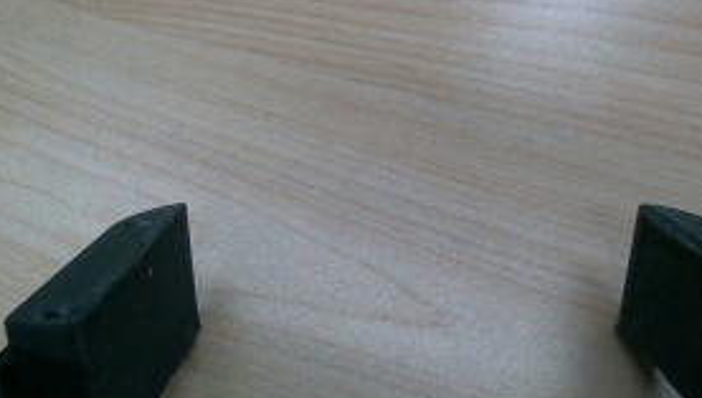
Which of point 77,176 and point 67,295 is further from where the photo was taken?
point 77,176

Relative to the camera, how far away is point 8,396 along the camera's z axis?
0.06m

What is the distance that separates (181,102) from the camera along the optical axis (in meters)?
0.13

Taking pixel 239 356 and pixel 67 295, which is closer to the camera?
pixel 67 295

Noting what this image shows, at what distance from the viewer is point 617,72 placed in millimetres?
129

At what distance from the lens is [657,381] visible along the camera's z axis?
0.10 m

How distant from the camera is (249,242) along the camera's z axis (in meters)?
0.11

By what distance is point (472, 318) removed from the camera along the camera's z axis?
102mm

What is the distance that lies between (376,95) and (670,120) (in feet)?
0.22

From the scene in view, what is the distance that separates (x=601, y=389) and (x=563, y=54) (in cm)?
7.8

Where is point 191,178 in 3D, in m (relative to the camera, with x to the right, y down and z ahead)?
(-0.034, -0.004, 0.117)

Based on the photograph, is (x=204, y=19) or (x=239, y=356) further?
(x=204, y=19)

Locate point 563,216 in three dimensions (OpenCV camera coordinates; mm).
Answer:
(44, 4, 111)

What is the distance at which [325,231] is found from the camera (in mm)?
111

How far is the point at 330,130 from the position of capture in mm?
123

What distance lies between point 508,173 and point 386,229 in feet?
0.10

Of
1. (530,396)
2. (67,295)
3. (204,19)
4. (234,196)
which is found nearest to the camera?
(67,295)

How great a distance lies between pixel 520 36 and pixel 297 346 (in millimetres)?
91

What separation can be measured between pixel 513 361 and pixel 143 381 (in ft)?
0.20

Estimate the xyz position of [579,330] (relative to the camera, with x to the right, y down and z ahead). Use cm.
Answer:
(4.2, 2.4, 10.0)

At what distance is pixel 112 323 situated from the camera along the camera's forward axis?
6.7 cm

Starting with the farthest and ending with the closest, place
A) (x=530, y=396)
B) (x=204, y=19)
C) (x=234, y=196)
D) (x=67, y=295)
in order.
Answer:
(x=204, y=19)
(x=234, y=196)
(x=530, y=396)
(x=67, y=295)

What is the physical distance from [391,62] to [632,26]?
62 mm
